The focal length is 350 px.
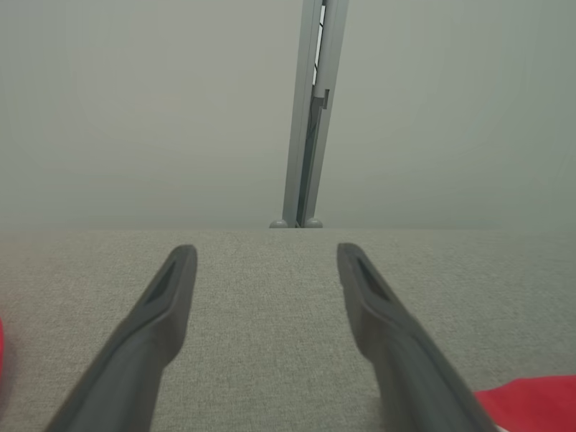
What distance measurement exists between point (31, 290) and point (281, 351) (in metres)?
0.215

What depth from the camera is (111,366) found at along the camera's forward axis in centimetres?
6.2

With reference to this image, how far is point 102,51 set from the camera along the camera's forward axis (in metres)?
0.555

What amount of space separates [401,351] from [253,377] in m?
0.177

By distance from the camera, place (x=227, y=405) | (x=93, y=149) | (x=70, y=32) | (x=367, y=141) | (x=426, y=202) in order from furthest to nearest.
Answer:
1. (x=426, y=202)
2. (x=367, y=141)
3. (x=93, y=149)
4. (x=70, y=32)
5. (x=227, y=405)

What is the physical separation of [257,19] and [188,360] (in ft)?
1.760

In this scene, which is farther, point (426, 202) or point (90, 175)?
point (426, 202)

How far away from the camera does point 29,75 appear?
552 mm

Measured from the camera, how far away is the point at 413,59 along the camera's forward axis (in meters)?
0.643

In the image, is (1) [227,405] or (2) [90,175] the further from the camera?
(2) [90,175]

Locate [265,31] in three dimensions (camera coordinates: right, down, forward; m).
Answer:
(-0.036, -0.300, 0.581)

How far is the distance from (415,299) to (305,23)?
48.4 centimetres

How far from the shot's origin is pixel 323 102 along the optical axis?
2.153ft

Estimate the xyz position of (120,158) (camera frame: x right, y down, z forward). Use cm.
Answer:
(-30.2, -10.3, 63.1)

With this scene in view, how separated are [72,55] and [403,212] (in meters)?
0.682

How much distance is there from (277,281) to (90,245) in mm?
206

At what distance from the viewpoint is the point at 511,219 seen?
821mm

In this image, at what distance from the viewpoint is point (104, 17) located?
1.761 feet

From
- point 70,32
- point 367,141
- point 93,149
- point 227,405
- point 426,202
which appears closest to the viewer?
point 227,405

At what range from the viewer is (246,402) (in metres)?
0.206

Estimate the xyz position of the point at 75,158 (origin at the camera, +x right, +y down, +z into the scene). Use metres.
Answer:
(-0.381, -0.103, 0.619)

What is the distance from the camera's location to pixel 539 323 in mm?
299

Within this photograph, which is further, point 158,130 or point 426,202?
point 426,202
